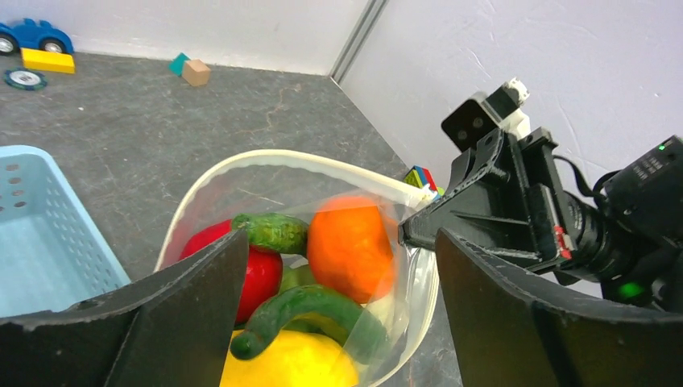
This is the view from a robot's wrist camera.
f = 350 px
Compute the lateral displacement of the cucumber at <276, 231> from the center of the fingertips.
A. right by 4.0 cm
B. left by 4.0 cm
B
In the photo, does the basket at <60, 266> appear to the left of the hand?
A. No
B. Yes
B
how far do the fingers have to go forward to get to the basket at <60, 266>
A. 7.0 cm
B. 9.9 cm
A
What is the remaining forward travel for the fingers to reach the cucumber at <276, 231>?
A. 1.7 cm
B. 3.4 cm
B
